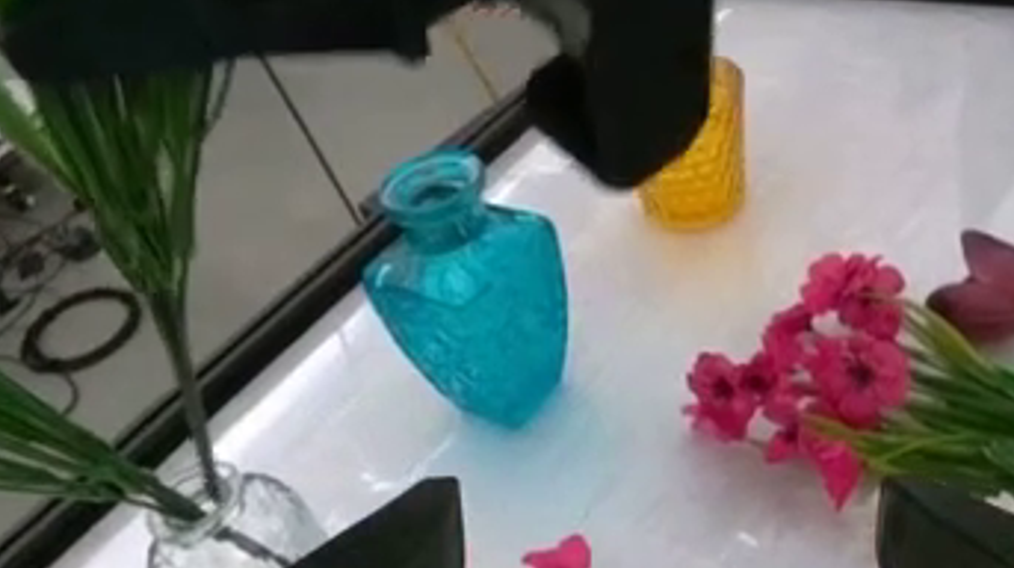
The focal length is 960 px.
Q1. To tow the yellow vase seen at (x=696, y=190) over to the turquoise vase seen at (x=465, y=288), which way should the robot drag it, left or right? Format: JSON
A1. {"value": "left"}

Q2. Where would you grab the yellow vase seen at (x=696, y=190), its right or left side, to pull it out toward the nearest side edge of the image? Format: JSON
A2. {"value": "right"}

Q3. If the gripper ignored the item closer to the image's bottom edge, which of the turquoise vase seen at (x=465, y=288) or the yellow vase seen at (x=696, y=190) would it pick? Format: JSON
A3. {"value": "the yellow vase"}

